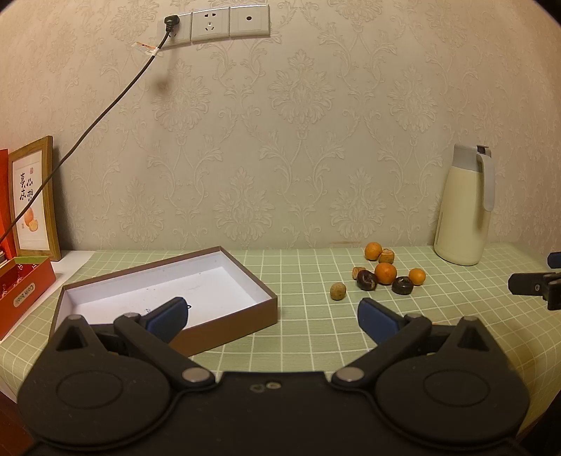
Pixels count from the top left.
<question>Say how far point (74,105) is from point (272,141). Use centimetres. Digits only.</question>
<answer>54.9</answer>
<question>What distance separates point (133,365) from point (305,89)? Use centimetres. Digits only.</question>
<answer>55.9</answer>
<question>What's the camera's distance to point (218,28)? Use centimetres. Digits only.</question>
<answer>42.2</answer>
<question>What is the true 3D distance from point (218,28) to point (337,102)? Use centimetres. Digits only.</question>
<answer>31.3</answer>
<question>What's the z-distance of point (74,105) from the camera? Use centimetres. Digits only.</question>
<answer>47.0</answer>
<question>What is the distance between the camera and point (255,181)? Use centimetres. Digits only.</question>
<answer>55.9</answer>
